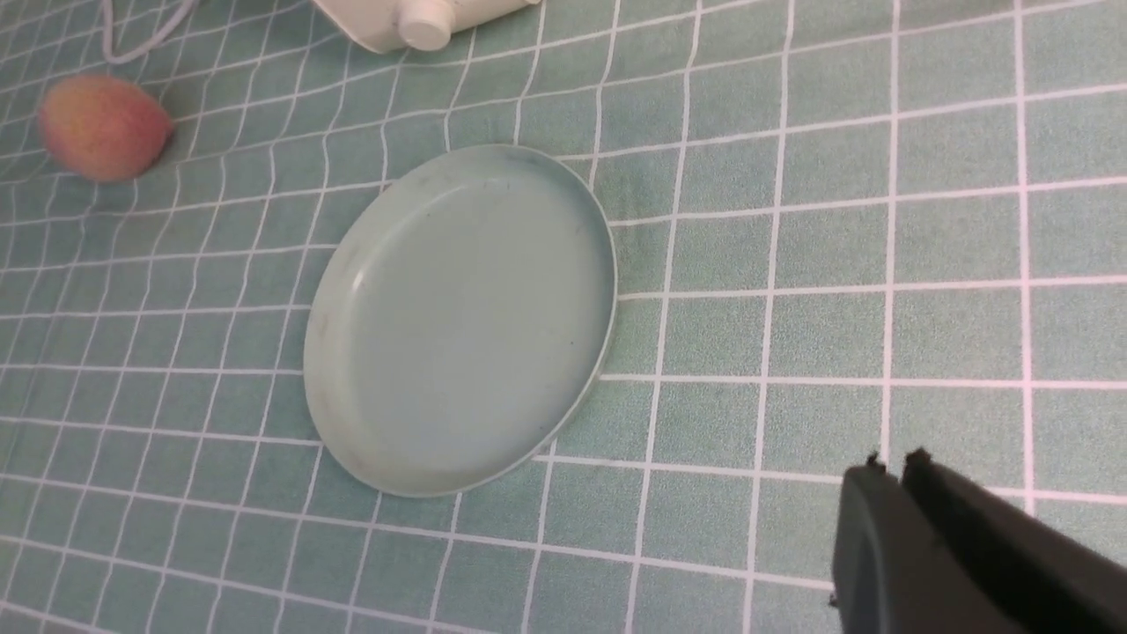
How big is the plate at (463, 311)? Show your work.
Actual size: about 19.0 cm
Edges: (377, 489), (544, 155)
Apparent size = sqrt((544 - 377)^2 + (489 - 155)^2) = 373 px
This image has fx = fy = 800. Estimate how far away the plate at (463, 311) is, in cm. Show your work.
Depth = focal length * actual size / apparent size = 800 * 19.0 / 373 = 40.8 cm
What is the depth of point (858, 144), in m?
0.355
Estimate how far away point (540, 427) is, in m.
0.376
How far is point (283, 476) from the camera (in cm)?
44.9
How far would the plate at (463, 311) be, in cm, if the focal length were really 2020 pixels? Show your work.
Depth = focal length * actual size / apparent size = 2020 * 19.0 / 373 = 102.9 cm
